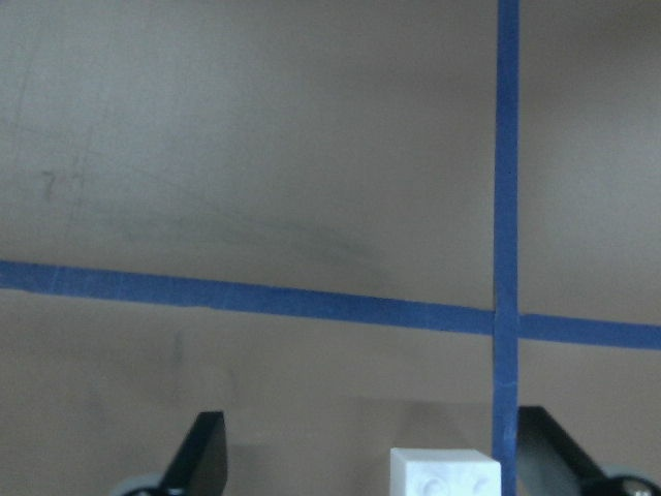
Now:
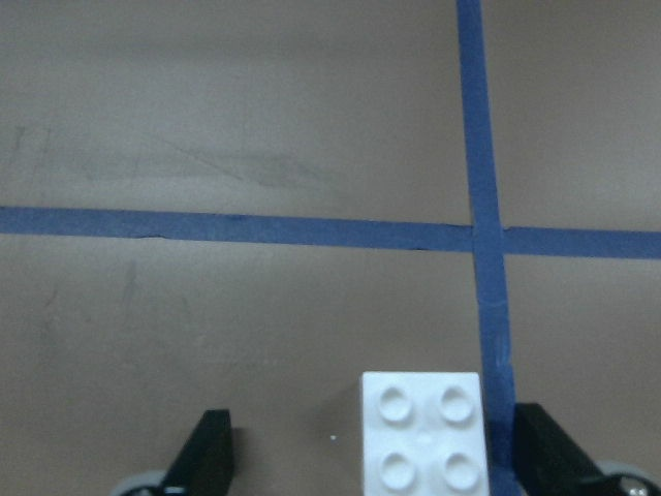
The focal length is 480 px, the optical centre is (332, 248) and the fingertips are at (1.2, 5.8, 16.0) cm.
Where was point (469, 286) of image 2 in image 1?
[486, 367]
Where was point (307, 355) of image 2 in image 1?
[342, 428]
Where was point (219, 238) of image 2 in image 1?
[264, 310]
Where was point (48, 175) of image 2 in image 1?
[84, 231]
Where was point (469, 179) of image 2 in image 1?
[495, 265]
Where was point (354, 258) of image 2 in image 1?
[388, 336]
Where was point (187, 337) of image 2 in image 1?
[234, 409]
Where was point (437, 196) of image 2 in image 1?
[465, 280]
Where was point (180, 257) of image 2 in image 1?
[226, 329]
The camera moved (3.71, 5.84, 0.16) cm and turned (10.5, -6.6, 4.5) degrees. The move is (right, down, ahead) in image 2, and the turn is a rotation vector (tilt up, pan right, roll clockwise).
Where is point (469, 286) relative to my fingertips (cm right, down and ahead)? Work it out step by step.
Same point in image 1: (486, 367)
Lens distortion: small
Without the rotation = (486, 367) rotated by (-10.5, 6.6, -4.5) degrees = (576, 458)
Shift in y = 458 - 286 = 172 px
Pixels from centre = 458 - 248 = 210 px
Depth = (focal length · move down - pixels from centre · move ahead) / shift = (480 · 5.84 - 210 · 0.16) / 172 = (2803.2 - 33.6) / 172 = 2769.6 / 172 = 16.1 cm
Right of the camera = (x - centre x) · depth / focal length = (469 - 332) · 16.1 / 480 = 4.6 cm
Down from the camera = (y - centre y) · depth / focal length = (286 - 248) · 16.1 / 480 = 1.3 cm
From the fingertips = (right, down, depth) - fingertips = (4.6, 1.3, 16.1) - (1.2, 5.8, 16.0) = (3.4, -4.5, 0.1) cm
Between the fingers? no
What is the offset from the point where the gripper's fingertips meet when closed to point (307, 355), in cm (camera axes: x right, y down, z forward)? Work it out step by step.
Same point in image 1: (342, 428)
Lens distortion: small
Without the rotation = (342, 428) rotated by (-10.5, 6.6, -4.5) degrees = (421, 536)
Shift in y = 536 - 355 = 181 px
Pixels from centre = 536 - 248 = 288 px
Depth = (focal length · move down - pixels from centre · move ahead) / shift = (480 · 5.84 - 288 · 0.16) / 181 = (2803.2 - 46.08) / 181 = 2757.12 / 181 = 15.2 cm
Right of the camera = (x - centre x) · depth / focal length = (307 - 332) · 15.2 / 480 = -0.8 cm
Down from the camera = (y - centre y) · depth / focal length = (355 - 248) · 15.2 / 480 = 3.4 cm
From the fingertips = (right, down, depth) - fingertips = (-0.8, 3.4, 15.2) - (1.2, 5.8, 16.0) = (-2.0, -2.4, -0.8) cm
Between the fingers? no
